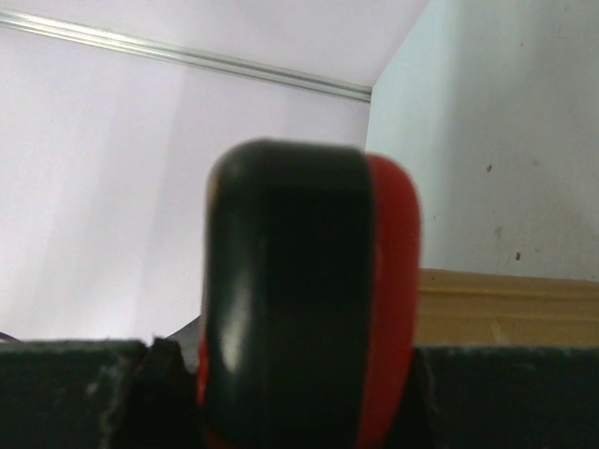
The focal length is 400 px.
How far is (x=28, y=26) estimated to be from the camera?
881 mm

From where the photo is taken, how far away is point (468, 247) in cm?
43.0

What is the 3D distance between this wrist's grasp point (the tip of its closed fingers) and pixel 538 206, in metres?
0.278

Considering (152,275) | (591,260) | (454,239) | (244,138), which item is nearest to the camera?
(591,260)

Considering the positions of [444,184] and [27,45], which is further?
[27,45]

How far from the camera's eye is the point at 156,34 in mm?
885

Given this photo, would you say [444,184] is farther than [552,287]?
Yes

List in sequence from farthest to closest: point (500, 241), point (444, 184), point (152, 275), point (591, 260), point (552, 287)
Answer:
point (152, 275)
point (444, 184)
point (500, 241)
point (591, 260)
point (552, 287)

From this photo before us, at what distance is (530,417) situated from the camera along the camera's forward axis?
36 mm

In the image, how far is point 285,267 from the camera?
4.9 cm

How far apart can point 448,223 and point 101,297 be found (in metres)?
0.710

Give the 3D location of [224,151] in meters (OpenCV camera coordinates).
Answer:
(-0.176, -0.171, 0.933)

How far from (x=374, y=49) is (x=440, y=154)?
40.0 centimetres

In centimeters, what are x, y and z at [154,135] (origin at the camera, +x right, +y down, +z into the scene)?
(-33.1, -20.4, 91.1)

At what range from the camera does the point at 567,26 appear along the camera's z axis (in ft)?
1.119

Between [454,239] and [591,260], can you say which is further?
[454,239]

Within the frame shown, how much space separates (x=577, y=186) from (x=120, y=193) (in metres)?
0.835

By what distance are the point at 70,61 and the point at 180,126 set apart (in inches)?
11.30

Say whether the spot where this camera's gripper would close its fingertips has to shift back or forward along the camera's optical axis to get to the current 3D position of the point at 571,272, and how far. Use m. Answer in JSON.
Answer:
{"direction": "forward", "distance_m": 0.142}

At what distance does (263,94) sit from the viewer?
0.975 m

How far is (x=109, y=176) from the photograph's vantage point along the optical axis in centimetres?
87.9

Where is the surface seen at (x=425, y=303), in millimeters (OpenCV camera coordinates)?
(69, 44, 223)

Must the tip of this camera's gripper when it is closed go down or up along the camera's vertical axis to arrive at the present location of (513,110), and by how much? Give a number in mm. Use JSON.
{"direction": "up", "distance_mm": 129}

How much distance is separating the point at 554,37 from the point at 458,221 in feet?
0.646

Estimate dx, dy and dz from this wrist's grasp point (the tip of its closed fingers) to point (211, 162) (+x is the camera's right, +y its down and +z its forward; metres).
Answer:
(-0.200, -0.161, 0.774)

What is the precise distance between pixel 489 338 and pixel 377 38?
726 mm

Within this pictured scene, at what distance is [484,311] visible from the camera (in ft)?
0.738
